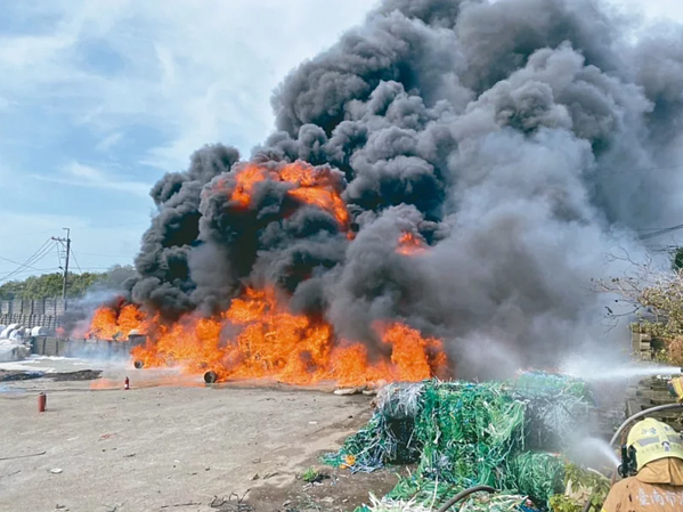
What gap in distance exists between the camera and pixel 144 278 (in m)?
35.5

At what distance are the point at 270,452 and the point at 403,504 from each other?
692cm

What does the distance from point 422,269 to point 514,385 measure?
52.1 feet

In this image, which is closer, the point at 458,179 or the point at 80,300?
the point at 458,179

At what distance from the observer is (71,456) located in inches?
459

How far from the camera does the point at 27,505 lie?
8.74m

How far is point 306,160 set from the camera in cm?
3481

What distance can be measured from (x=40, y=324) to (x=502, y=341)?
46186mm

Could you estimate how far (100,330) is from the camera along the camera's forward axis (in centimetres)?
3917

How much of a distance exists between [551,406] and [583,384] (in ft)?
2.30

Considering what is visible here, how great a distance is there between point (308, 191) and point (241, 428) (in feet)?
63.3

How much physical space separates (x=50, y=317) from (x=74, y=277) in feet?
80.1

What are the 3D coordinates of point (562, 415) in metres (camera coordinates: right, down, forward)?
(3.37, 2.43, 8.04)

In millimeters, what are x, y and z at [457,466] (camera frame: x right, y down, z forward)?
(1828, 3316, 8287)

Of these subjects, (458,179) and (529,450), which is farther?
(458,179)

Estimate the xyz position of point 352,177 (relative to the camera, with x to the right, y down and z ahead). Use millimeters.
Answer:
(758, -5241, 35124)

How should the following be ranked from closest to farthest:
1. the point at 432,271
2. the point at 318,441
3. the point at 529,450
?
1. the point at 529,450
2. the point at 318,441
3. the point at 432,271

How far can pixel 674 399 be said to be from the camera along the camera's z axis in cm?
831

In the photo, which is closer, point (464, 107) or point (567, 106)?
point (567, 106)

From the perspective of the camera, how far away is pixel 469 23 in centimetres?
3833

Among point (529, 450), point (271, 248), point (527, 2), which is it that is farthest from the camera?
point (527, 2)

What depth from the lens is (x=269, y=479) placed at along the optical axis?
9525 millimetres

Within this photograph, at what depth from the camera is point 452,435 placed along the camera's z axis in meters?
8.55
